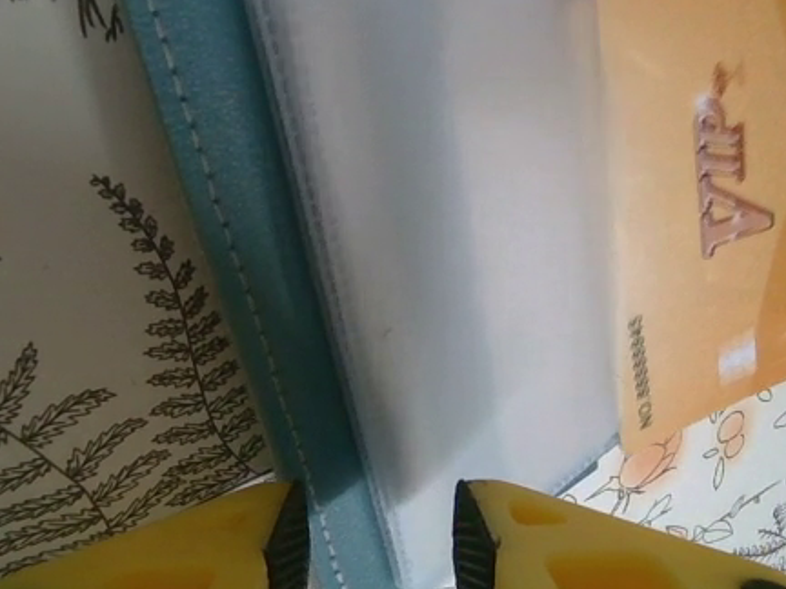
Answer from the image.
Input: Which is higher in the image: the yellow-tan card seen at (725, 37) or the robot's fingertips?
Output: The yellow-tan card seen at (725, 37)
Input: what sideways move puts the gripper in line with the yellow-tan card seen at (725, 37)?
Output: Right 52 millimetres
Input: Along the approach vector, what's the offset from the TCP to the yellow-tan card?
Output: 42 millimetres
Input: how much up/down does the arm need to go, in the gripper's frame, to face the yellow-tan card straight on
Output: Up 54 millimetres
